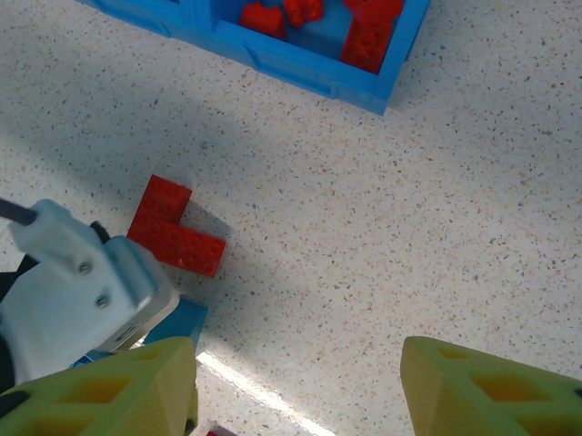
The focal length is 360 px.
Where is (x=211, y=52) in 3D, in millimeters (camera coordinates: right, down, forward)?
(-74, -155, 324)

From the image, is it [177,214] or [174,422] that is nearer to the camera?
[174,422]

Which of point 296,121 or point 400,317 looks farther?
point 296,121

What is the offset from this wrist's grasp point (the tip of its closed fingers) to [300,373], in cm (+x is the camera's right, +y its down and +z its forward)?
(0.5, 9.2, 20.1)

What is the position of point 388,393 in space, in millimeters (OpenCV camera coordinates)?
(77, 138, 284)

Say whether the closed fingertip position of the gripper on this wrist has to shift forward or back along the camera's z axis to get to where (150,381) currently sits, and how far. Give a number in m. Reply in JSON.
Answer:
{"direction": "back", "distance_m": 0.026}

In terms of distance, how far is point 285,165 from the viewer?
307 mm

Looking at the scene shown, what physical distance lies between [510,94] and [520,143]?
0.042 metres

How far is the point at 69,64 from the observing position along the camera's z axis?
34.3 cm

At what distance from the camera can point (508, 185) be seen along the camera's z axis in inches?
11.09

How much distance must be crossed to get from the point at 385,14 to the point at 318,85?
71 millimetres

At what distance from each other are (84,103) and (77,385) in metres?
0.345

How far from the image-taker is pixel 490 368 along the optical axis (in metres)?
0.071

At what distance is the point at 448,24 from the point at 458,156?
11.4 cm

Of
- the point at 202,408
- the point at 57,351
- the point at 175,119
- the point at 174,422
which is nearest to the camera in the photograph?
the point at 174,422

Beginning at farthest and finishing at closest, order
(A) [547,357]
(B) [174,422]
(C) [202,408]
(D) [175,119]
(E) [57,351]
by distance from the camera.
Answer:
(D) [175,119] > (C) [202,408] > (A) [547,357] > (E) [57,351] > (B) [174,422]

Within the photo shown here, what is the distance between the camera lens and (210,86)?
12.65 inches

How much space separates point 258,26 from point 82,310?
0.242m

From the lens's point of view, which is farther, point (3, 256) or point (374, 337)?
point (3, 256)

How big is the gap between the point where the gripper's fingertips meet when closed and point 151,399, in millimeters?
38

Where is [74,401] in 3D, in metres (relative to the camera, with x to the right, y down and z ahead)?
(-0.041, 0.034, 0.065)

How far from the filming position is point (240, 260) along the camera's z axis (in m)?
0.307

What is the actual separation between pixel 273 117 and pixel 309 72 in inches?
2.46

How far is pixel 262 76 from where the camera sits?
316 millimetres

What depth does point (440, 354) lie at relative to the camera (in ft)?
0.253

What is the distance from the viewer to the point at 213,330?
306 millimetres

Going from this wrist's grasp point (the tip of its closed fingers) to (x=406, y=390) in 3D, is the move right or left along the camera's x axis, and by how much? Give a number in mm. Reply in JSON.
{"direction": "right", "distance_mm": 28}
